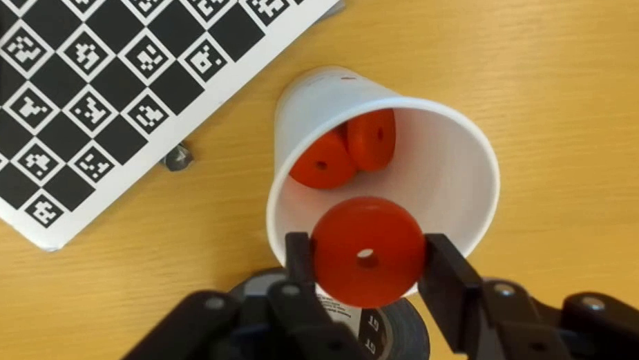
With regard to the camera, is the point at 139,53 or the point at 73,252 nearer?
the point at 139,53

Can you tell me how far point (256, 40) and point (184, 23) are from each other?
0.034 meters

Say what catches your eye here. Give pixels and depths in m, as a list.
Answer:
- orange circle (367, 221): 0.155 m

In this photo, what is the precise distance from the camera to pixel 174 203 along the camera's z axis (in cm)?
29.4

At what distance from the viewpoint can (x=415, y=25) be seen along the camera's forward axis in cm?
27.7

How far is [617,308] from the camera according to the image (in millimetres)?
122

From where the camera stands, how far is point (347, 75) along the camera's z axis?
0.249 m

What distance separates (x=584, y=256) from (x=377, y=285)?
27.3 centimetres

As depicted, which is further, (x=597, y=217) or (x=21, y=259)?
(x=597, y=217)

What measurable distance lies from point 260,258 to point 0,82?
0.576 feet

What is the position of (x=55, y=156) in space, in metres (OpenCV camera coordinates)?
(-0.135, -0.012, 0.250)

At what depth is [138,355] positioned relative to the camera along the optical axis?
9.6cm

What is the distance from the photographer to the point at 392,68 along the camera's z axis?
285mm

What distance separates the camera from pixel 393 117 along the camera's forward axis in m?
0.267

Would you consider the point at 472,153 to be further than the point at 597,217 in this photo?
No

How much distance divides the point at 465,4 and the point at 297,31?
9.5 cm

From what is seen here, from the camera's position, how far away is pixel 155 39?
0.775ft

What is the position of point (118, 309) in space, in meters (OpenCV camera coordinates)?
(-0.132, 0.085, 0.319)
